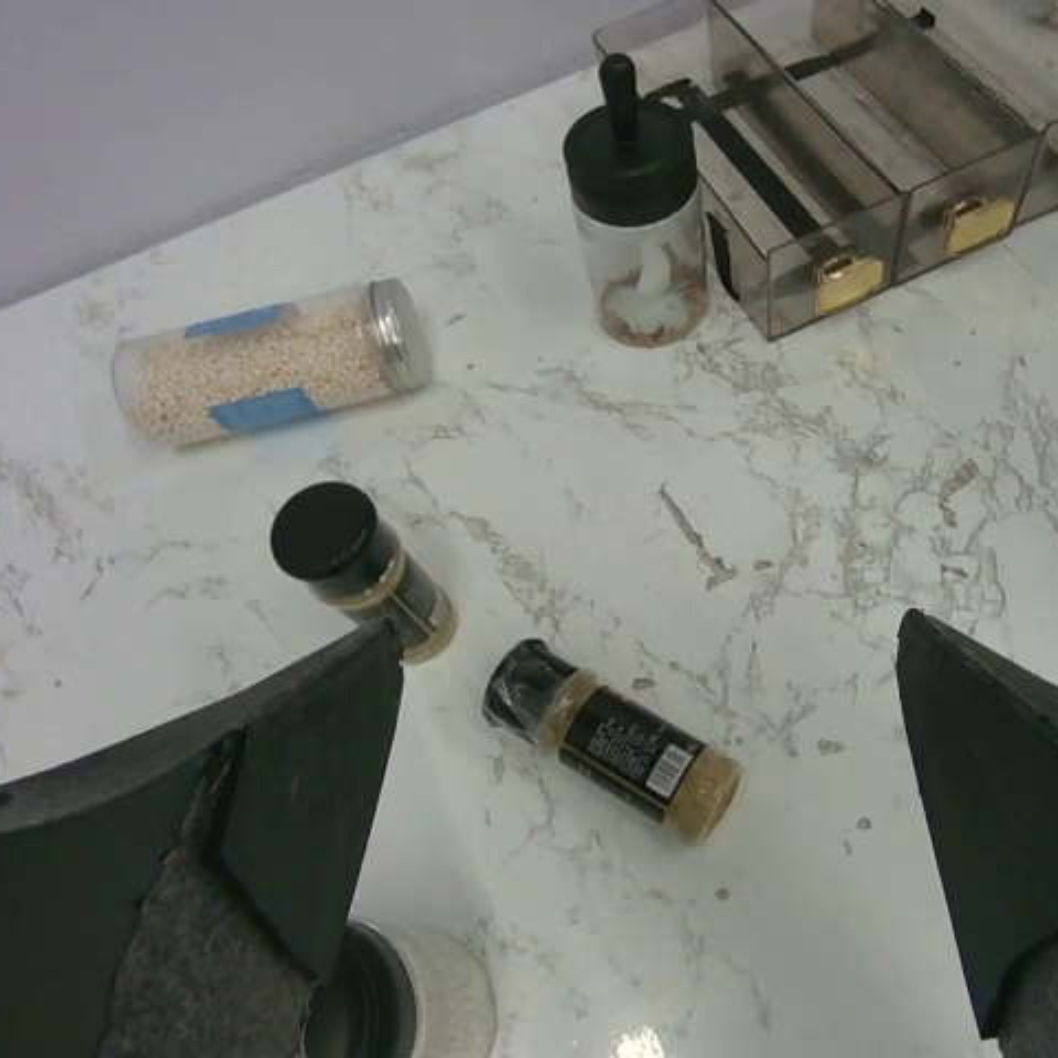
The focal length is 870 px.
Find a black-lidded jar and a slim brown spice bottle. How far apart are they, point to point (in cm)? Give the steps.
Black-lidded jar: pixel (402, 1001), depth ≈ 25.4 cm
Slim brown spice bottle: pixel (611, 743), depth ≈ 34.0 cm
Offset in the image plane ≈ 8.1 cm
Depth offset = 34.0 - 25.4 = 8.6 cm
Straight-line distance = √(offset in the image plane² + depth offset²) = √(8.1² + 8.6²) = 11.8 cm
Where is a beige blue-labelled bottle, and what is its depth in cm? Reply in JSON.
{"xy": [270, 364], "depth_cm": 44.3}
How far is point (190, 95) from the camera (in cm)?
51.2
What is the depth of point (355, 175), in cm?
57.5
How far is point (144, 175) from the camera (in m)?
0.535
